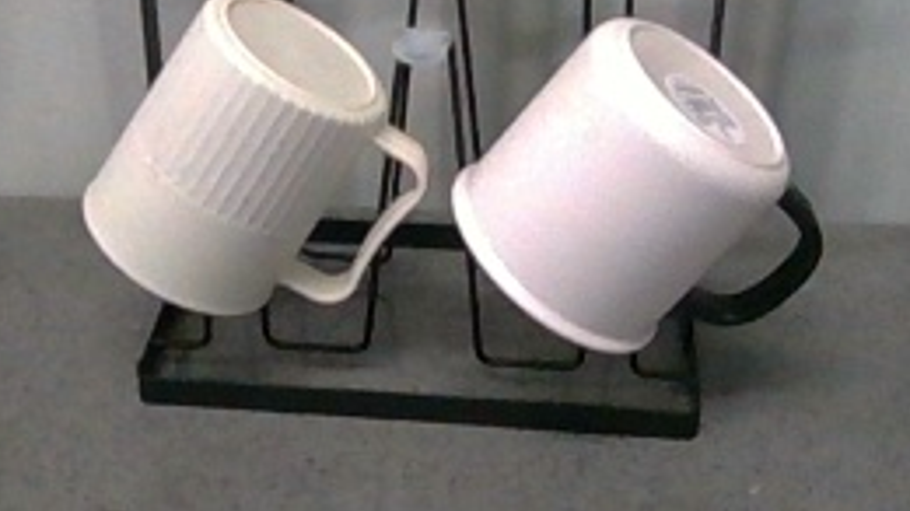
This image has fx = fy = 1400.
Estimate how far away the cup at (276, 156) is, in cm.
52.1
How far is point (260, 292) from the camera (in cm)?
53.3
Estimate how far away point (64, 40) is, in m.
0.673
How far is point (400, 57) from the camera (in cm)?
50.1
